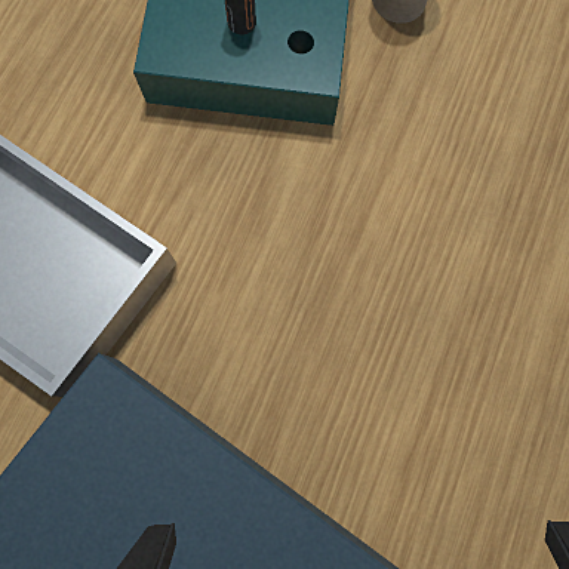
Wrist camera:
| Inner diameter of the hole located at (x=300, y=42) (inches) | 0.4 inches |
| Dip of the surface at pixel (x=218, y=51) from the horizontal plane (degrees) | 0 degrees |
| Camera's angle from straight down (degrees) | 13 degrees |
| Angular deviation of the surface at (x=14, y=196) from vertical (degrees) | 90 degrees |
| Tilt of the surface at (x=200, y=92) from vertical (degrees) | 0 degrees |
